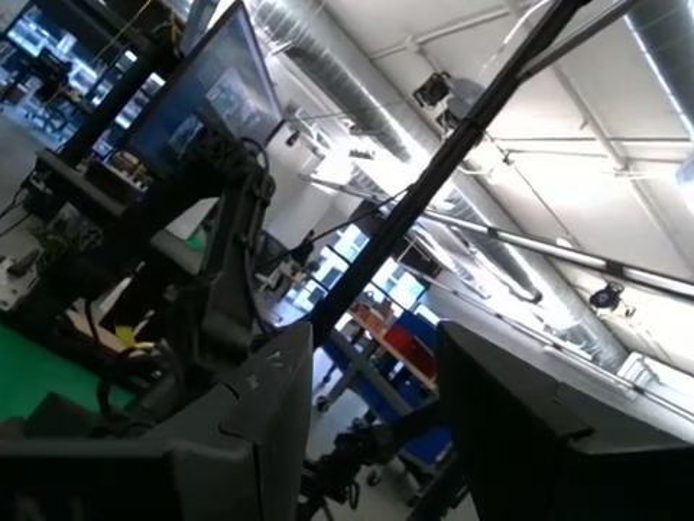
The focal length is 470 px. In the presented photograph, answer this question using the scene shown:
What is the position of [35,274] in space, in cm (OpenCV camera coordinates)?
(-49.4, 2.2, 71.7)

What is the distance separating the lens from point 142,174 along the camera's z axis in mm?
1108

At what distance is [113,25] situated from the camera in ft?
14.623

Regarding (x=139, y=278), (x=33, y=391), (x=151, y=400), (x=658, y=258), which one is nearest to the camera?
(x=151, y=400)

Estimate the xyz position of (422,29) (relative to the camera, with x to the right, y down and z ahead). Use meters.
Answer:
(0.567, -1.735, 3.554)

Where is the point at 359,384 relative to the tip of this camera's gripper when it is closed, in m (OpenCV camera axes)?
(0.093, 1.014, 3.808)

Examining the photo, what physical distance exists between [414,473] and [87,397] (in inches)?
136.70

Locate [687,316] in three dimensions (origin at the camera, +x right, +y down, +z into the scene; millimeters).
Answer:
(3153, 518, 4433)

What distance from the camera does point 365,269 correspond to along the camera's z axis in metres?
0.793

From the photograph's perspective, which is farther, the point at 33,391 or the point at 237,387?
the point at 33,391

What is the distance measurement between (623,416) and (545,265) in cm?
554.9

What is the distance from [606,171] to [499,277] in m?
1.936

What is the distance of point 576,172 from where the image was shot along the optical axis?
3826mm

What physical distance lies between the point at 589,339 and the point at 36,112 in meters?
6.258

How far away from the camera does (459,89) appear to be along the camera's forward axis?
366.3 cm

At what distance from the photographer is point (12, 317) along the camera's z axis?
0.603 metres

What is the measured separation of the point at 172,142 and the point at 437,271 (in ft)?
14.351

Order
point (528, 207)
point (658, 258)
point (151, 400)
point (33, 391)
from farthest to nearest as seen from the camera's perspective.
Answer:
point (528, 207), point (658, 258), point (33, 391), point (151, 400)

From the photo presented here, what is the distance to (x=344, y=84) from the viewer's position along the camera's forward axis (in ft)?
13.595

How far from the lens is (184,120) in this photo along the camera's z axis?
112.5 centimetres

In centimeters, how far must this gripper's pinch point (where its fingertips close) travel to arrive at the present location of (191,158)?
51.2

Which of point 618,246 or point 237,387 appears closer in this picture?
point 237,387

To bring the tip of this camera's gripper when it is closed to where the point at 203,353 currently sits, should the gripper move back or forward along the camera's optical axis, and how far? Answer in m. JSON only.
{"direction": "forward", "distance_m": 0.270}

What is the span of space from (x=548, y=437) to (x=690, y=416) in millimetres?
6261

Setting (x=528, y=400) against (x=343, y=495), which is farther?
(x=343, y=495)

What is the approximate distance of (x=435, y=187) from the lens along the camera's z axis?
80.9 centimetres

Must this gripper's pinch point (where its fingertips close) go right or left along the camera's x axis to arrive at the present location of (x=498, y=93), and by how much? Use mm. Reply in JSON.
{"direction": "right", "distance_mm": 253}
